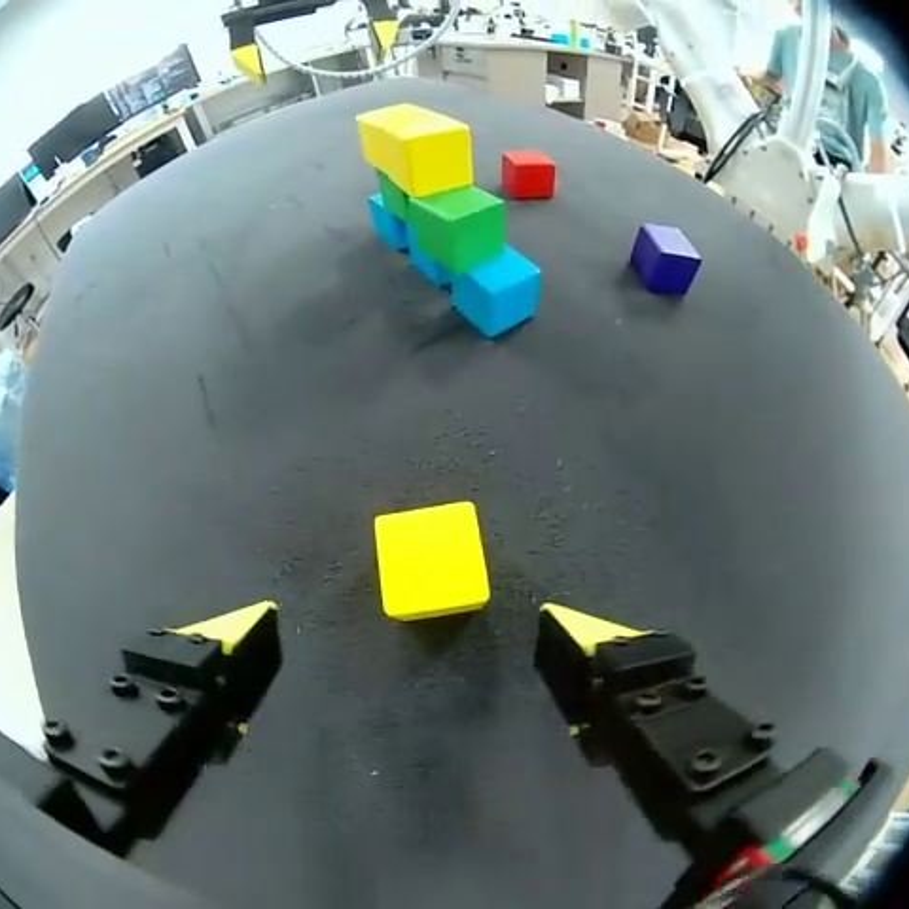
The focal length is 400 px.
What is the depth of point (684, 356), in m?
0.165
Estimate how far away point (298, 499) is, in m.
0.159
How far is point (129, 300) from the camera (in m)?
0.253
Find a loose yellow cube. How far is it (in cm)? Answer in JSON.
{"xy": [430, 557], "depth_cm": 11.3}
